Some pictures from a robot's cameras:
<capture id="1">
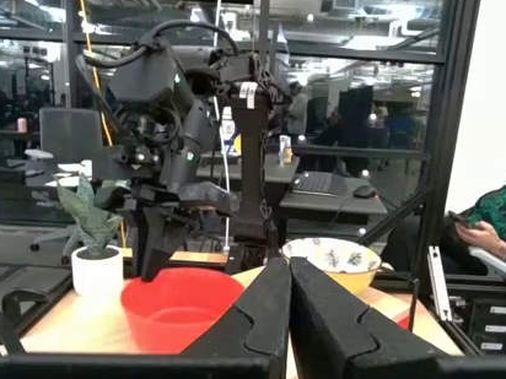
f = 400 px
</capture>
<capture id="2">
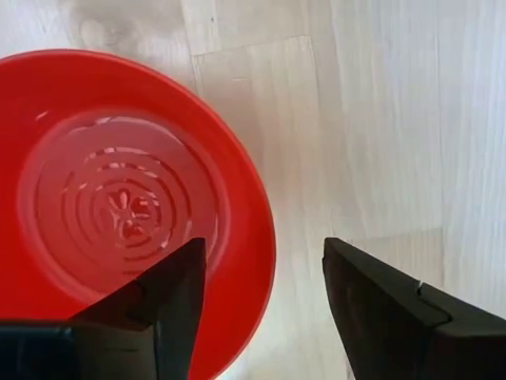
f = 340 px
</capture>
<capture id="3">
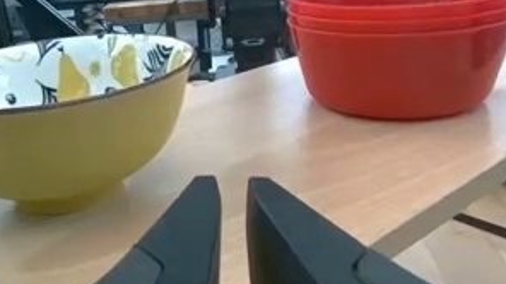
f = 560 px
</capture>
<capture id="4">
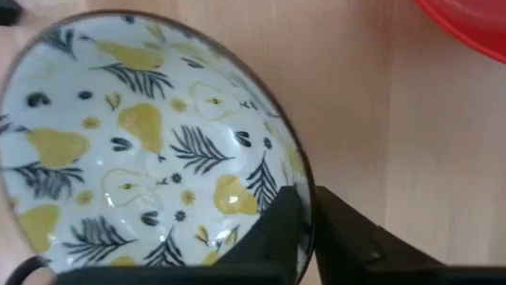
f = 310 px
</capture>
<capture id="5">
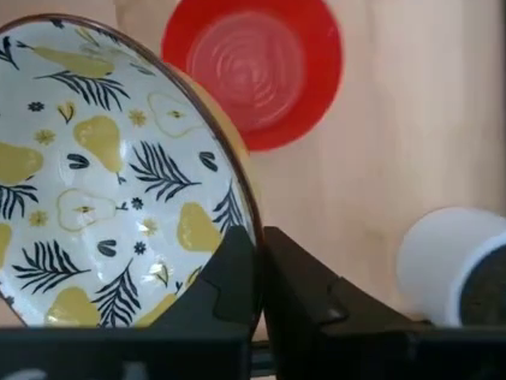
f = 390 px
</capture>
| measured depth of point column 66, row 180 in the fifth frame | 0.15 m |
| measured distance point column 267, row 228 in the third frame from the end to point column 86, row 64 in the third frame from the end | 0.20 m |
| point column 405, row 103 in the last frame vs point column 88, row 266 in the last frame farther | point column 405, row 103 in the last frame |
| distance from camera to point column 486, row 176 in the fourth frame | 0.13 m |
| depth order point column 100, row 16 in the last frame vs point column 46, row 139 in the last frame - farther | point column 100, row 16 in the last frame |
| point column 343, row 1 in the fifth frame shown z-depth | 0.30 m |
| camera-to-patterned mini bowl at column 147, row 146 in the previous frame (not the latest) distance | 0.15 m |
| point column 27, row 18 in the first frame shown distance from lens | 3.60 m |
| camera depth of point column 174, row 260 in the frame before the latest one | 0.15 m |
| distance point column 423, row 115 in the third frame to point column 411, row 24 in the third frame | 0.05 m |
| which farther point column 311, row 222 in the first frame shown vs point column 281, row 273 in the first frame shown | point column 311, row 222 in the first frame shown |
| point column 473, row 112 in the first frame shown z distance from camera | 2.39 m |
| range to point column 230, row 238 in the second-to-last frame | 0.14 m |
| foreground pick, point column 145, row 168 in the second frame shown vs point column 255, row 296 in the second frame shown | point column 255, row 296 in the second frame shown |
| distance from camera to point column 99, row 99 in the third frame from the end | 0.17 m |
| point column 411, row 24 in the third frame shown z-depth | 0.26 m |
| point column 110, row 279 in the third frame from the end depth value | 0.07 m |
